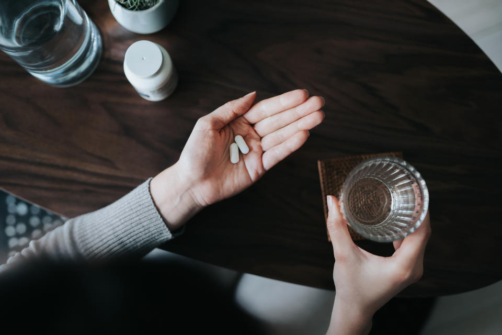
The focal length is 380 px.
Question: How far off is the white pill bottle from whoever took this picture in millimeters?
Answer: 379 millimetres

Question: Width of the white bottle cap please. Give it in millimeters.
Answer: 40 millimetres

Question: need width of the drinking glass at column 385, row 199
Give it in millimeters.
Answer: 88 millimetres

Question: Wider than 36 millimetres? I mean the white pill bottle.
Answer: yes

